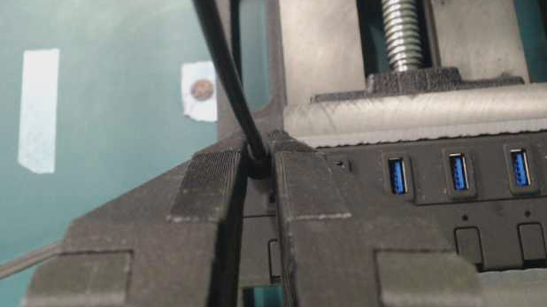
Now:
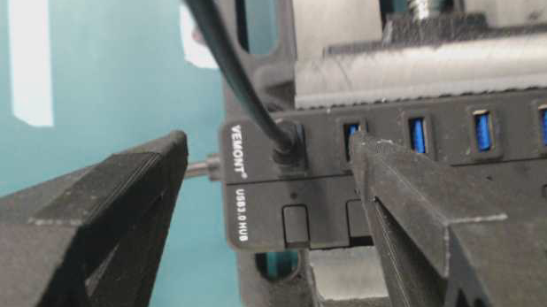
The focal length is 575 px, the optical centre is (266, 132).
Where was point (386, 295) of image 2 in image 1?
out of view
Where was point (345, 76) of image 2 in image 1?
[330, 120]
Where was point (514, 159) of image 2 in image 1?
[489, 199]
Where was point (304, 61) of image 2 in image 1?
[293, 106]
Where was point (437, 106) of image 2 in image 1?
[415, 149]
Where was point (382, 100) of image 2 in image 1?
[364, 142]
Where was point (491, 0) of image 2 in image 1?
[465, 59]
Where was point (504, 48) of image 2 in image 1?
[475, 97]
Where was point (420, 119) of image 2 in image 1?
[400, 161]
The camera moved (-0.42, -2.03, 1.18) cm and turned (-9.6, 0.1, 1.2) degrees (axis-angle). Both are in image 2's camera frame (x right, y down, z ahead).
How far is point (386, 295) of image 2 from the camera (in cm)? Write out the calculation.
Match in image 1: out of view, so can't triangulate
Estimated depth ≈ 18.3 cm
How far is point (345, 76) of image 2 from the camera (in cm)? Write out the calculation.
Match in image 1: (330, 120)
Lens distortion: small
With the camera's turn undone = (330, 120) rotated by (9.6, -0.1, -1.2) degrees = (329, 21)
Shift in y = 21 − 76 = -55 px
Pixels from centre = 21 − 132 = -111 px
Depth = (focal length × move down − pixels from centre × move ahead) / shift = (575 × (-2.03) − (-111) × 1.18) / (-55) = (-1167.25 − (-130.98)) / (-55) = -1036.27 / (-55) = 18.8 cm
